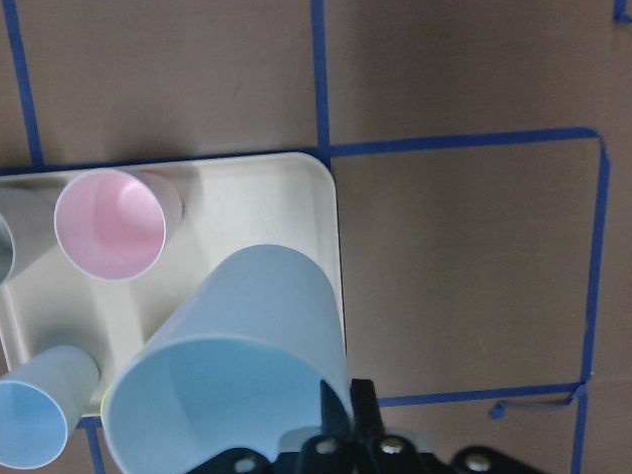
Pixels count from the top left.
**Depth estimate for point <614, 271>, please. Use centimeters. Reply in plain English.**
The estimated depth of point <614, 271> from the camera is 42.3 cm.

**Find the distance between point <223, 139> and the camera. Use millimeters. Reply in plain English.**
In this image, the depth of point <223, 139> is roughly 390 mm.

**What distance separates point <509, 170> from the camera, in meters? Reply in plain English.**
The distance between the lens and point <509, 170> is 0.400 m.

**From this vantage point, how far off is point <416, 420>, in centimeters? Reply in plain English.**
The range from the camera to point <416, 420> is 45.5 cm.

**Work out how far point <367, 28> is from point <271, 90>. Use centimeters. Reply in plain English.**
Point <367, 28> and point <271, 90> sit about 9.0 cm from each other.

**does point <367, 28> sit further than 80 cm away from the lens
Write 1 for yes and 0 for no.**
0

